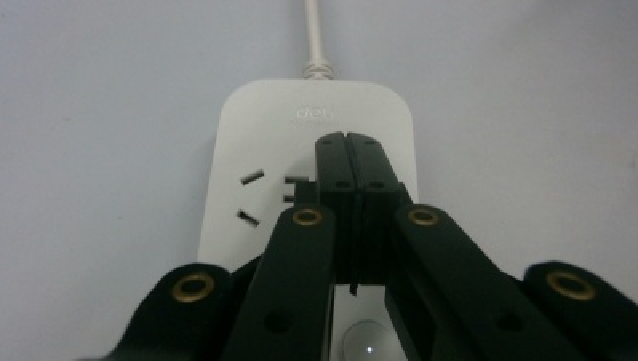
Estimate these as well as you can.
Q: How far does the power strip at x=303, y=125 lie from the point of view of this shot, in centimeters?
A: About 12.0 cm from the camera.
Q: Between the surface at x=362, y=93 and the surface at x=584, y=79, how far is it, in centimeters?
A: approx 12.1 cm
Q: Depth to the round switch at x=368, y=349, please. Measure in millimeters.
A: About 95 mm.
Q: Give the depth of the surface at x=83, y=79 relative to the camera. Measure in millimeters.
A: Its depth is about 166 mm.
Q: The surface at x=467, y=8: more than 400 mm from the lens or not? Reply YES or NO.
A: NO
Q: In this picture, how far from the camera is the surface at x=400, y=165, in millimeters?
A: 115 mm from the camera.
